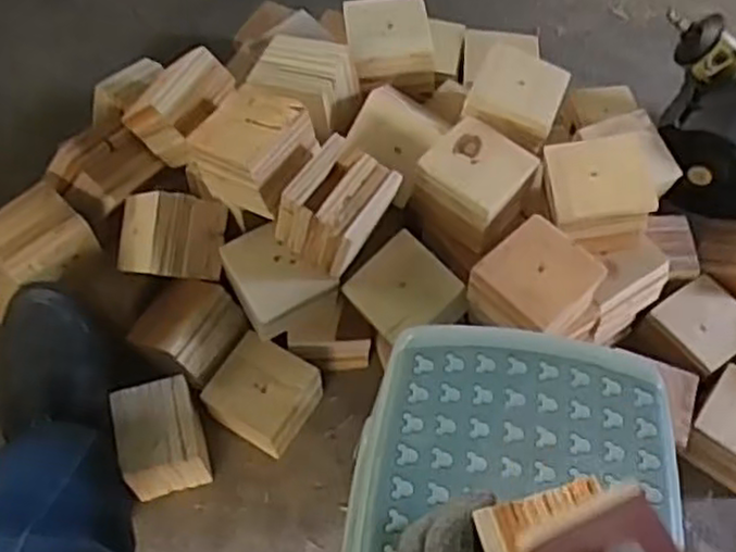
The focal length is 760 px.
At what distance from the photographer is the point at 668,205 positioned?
980 mm

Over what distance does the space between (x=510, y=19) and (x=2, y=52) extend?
0.85 m

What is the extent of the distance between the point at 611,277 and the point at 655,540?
44.0cm

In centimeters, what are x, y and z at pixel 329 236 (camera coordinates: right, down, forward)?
(-3.7, -3.8, 73.4)

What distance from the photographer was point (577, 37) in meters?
1.25

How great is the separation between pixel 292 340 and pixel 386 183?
0.23m

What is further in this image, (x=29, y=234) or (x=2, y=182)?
(x=2, y=182)

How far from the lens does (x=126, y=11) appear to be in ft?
4.45

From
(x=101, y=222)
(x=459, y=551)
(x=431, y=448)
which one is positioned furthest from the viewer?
(x=101, y=222)

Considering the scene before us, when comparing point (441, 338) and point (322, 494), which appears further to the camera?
point (322, 494)

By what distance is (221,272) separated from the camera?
2.802 ft

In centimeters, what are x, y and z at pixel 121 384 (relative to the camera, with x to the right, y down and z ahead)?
(-28.7, 12.6, 88.9)

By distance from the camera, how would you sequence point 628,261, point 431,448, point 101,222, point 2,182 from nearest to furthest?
point 431,448 < point 628,261 < point 101,222 < point 2,182

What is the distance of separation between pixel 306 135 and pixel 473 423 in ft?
1.20

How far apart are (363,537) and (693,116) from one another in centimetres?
64.5

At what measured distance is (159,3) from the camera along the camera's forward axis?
1.36 meters

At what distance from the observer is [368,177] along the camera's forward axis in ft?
2.49

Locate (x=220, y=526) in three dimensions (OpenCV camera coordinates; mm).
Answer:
(-162, 274, 835)

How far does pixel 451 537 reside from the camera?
43.8cm

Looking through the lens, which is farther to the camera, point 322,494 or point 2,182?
point 2,182

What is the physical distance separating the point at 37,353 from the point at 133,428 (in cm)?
12.6

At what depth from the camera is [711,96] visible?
2.996 feet

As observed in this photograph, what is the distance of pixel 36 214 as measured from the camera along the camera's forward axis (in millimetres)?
858
